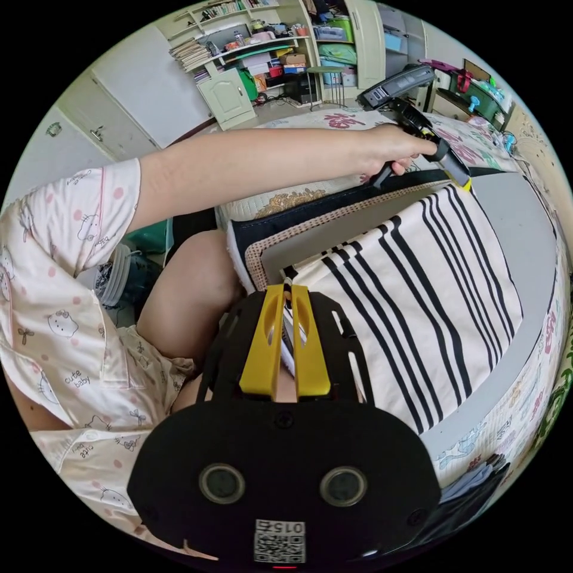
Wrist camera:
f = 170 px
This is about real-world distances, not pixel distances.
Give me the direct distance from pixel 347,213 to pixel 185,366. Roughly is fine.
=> Approx. 54 cm
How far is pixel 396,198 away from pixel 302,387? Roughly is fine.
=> Approx. 45 cm
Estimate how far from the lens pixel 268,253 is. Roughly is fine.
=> Approx. 33 cm
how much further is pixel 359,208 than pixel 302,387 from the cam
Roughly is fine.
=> Approx. 27 cm
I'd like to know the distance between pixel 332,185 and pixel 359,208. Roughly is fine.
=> Approx. 9 cm
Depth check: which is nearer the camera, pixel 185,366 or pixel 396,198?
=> Pixel 396,198
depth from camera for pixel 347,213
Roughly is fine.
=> Approx. 34 cm
